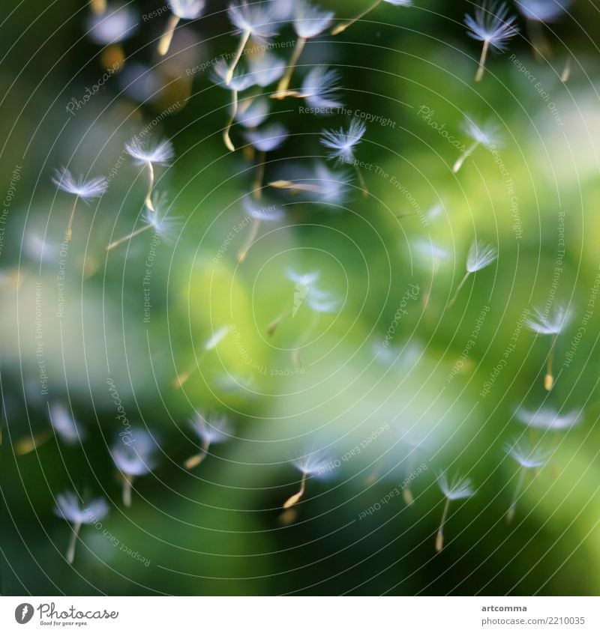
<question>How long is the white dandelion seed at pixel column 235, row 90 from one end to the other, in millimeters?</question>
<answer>14mm</answer>
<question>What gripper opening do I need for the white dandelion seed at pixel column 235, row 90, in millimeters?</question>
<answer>7mm</answer>
